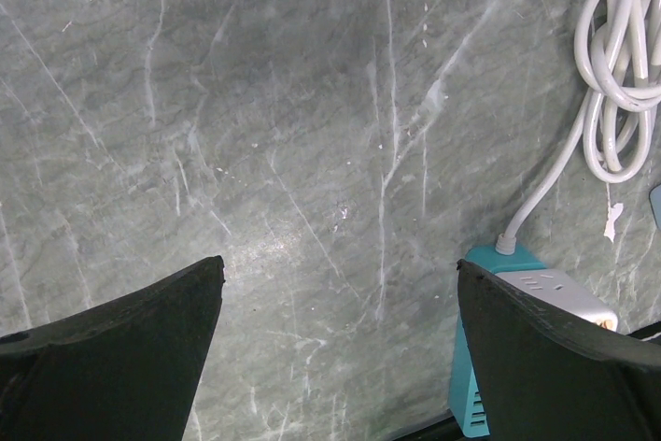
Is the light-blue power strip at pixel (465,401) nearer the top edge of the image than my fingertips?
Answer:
No.
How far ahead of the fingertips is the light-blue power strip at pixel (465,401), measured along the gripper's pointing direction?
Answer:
Approx. 9 mm.
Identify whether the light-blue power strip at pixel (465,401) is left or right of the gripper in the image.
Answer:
Right.
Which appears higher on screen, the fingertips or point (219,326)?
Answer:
The fingertips.
